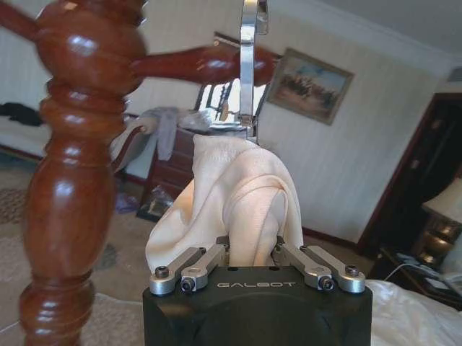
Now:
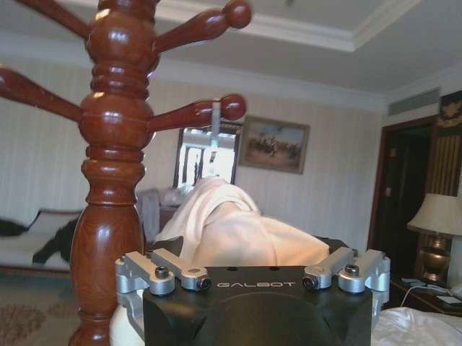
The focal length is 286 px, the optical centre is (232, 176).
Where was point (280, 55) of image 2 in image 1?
out of view
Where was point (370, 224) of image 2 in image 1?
[384, 192]
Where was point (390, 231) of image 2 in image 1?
[401, 204]
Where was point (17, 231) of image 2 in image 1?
[37, 123]
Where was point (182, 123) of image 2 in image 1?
[178, 75]
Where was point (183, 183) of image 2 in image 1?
[206, 107]
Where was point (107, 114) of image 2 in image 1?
[75, 40]
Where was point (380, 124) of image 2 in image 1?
[434, 89]
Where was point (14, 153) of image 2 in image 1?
hidden
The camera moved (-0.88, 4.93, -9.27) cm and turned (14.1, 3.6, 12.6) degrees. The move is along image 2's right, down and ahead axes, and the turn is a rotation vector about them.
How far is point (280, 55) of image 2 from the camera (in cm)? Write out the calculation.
Match in image 1: out of view, so can't triangulate
Estimated depth ~ 281.6 cm
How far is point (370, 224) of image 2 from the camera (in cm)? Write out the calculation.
Match in image 1: (384, 192)
Lens distortion: small
Corrected for the turn = (384, 192) rotated by (-14.1, -3.6, -12.6) degrees = (373, 230)
Parallax in y = 230 - 224 = 6 px, too small to triangulate
Estimated depth ~ 362.0 cm
